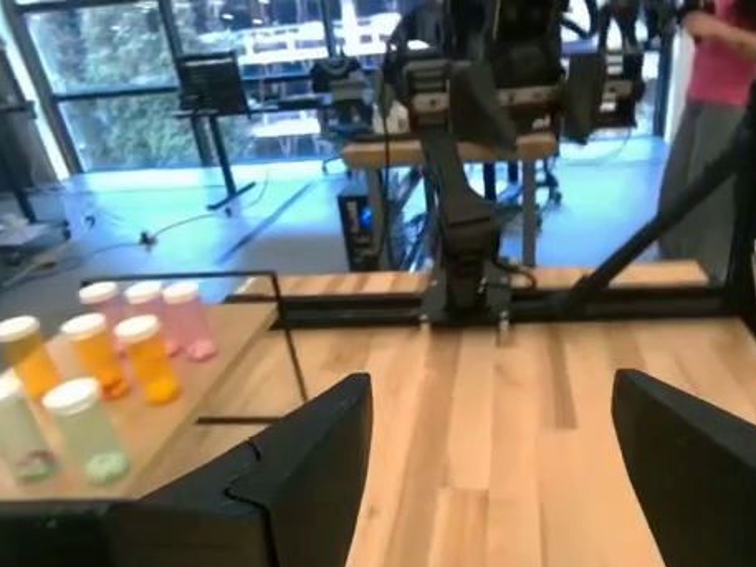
(1) If this were one lens of a stereo pair, which would show the smaller disparity between left and right images: the pink medicine bottle located at [184, 308] or the small bottle located at [70, 402]?
Solution: The pink medicine bottle.
(2) If a robot cleared objects in order of distance from the camera, farthest first, would the small bottle located at [70, 402] be cleared before the pink medicine bottle located at [184, 308]?
Solution: No.
(3) Hand placement for shoving the pink medicine bottle located at [184, 308] toward the gripper: right or left side of it, from the camera's view?
Solution: Left.
(4) If this image were spun half a turn, would the gripper appear left of the pink medicine bottle located at [184, 308]?
Solution: Yes.
(5) If the small bottle located at [70, 402] slid sideways at a constant speed, which way, left or right, would get it out of the photo sooner?
Solution: Left.
